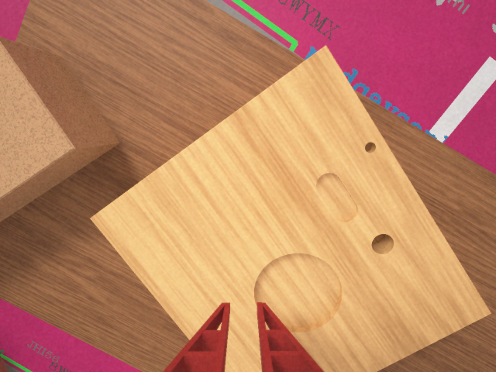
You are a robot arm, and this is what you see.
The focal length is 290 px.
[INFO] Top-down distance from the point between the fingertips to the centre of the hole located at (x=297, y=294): 3.3 centimeters
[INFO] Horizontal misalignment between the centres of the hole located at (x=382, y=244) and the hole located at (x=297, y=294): 5.6 centimeters
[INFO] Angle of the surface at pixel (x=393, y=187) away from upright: 90 degrees
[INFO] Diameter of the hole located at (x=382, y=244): 1.2 centimeters
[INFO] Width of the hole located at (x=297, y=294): 5.2 centimeters
